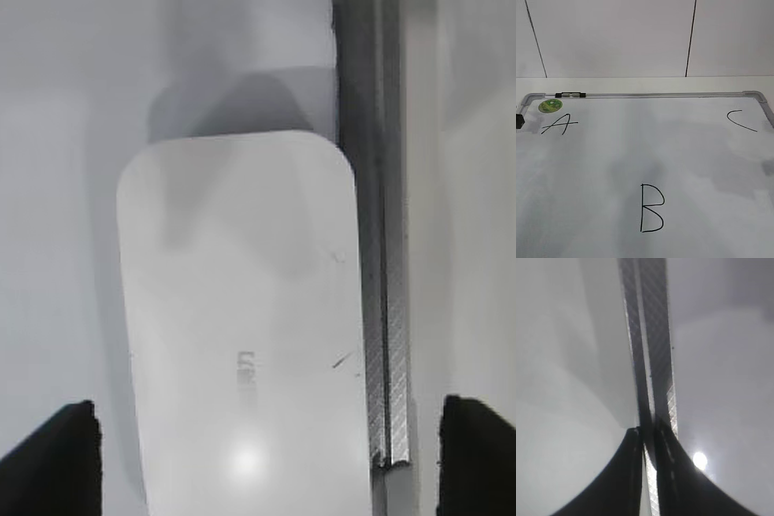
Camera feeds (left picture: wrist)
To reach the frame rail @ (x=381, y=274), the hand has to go right.
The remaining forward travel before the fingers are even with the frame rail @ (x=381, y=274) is 8.9 centimetres.
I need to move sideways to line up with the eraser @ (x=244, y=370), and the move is 0.5 centimetres to the left.
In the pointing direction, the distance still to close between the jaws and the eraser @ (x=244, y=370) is 5.4 centimetres.
